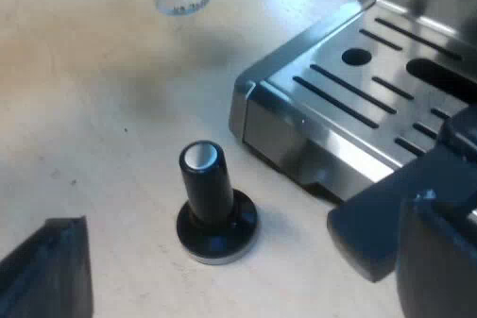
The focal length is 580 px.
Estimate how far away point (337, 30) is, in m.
0.39
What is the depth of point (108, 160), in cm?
40.8
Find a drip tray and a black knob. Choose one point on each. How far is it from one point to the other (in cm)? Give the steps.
Drip tray: pixel (341, 109), depth ≈ 33.7 cm
Black knob: pixel (217, 223), depth ≈ 33.0 cm
Gap in the image plane ≈ 9.7 cm
Depth gap = 33.7 − 33.0 = 0.7 cm
Distance = √(gap in the image plane² + depth gap²) = √(9.7² + 0.7²) = 9.7 cm
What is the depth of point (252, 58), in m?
0.47
